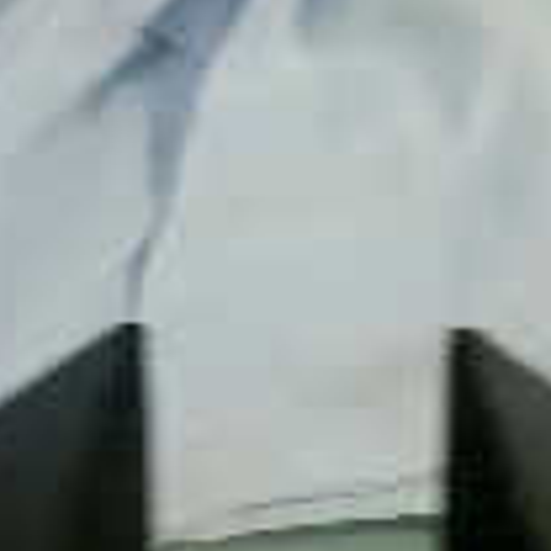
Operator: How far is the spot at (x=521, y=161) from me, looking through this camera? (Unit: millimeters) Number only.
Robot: 332
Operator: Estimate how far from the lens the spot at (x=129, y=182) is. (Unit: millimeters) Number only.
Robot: 289
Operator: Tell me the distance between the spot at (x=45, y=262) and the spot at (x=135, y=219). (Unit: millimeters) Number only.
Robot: 22
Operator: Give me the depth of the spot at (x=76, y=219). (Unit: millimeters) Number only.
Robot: 285
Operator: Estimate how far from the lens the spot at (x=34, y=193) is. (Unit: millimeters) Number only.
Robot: 280
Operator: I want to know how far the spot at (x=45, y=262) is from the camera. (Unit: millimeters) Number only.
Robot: 284
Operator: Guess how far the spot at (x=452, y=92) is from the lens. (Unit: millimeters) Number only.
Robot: 319
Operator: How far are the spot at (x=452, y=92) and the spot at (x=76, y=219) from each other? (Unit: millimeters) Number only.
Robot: 101
